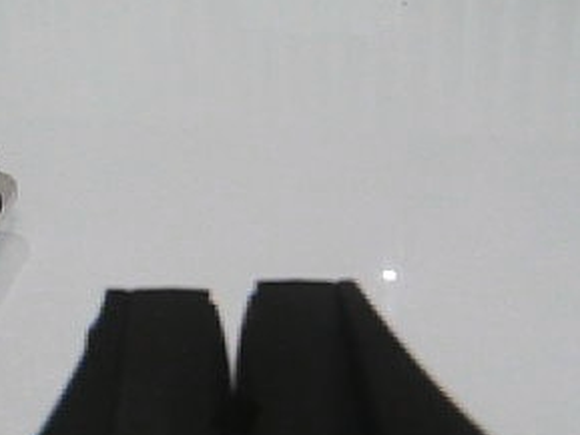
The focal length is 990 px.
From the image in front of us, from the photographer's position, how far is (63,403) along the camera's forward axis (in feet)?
0.33

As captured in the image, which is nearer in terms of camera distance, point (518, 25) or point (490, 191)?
point (490, 191)

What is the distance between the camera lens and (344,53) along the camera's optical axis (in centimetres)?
66.7

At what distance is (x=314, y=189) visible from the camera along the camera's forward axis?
0.52m

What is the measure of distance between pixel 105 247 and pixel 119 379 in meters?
0.37

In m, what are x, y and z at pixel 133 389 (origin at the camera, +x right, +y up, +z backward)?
(-0.016, -0.017, -0.103)

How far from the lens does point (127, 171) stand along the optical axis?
529 millimetres

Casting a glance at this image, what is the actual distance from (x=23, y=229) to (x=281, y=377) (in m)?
0.40

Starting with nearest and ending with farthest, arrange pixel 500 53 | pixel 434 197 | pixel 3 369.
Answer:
pixel 3 369 → pixel 434 197 → pixel 500 53

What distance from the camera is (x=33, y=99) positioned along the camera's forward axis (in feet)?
1.99

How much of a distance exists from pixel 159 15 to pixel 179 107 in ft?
0.54

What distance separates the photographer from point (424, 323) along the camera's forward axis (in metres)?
0.43

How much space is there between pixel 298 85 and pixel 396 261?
0.640ft

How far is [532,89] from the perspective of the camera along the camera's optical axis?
61.8 cm

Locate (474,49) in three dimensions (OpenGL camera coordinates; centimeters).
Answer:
(12.5, 11.4, -67.3)

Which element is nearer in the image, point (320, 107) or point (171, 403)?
point (171, 403)

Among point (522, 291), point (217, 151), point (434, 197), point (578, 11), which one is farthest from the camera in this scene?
point (578, 11)

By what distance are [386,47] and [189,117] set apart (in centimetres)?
16.7

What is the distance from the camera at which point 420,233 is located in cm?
48.2

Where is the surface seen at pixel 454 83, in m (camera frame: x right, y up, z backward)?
(0.103, 0.085, -0.627)

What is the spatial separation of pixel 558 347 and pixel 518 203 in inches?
4.29

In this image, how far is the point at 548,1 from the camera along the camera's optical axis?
751mm
